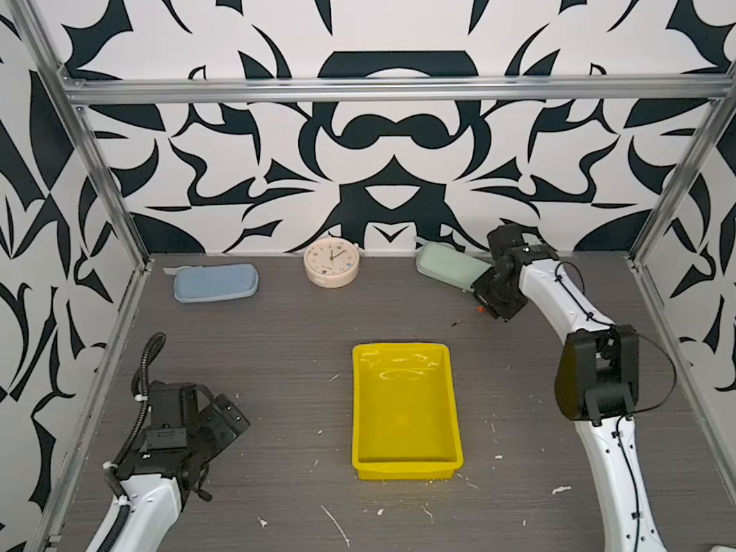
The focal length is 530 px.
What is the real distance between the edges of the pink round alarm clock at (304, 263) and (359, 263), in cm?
12.5
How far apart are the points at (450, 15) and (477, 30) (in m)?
0.054
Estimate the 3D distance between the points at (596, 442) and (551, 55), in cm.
66.4
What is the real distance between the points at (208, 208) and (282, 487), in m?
0.639
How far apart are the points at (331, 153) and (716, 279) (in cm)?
79.3
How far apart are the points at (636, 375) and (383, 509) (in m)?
0.444
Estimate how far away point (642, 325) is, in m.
1.154
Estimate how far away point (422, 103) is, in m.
0.994
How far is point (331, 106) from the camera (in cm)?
100.4
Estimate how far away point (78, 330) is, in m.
1.030
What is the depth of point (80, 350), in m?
1.048
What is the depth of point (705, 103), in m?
0.992
